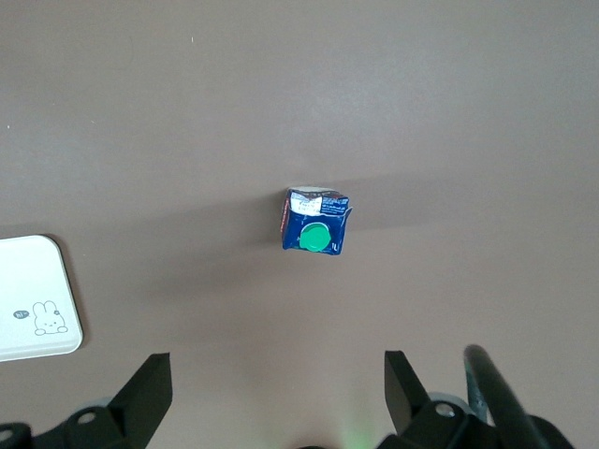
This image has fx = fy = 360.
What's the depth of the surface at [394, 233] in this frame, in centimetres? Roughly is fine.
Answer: 61 centimetres.
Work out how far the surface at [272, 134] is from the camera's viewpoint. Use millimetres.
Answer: Looks like 574 millimetres.
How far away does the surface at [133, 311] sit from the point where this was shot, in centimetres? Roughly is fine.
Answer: Roughly 64 centimetres from the viewpoint.
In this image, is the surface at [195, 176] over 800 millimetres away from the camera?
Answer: No
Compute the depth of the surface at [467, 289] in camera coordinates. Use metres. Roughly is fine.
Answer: It's 0.63 metres away.
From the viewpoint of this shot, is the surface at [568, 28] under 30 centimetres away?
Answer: No
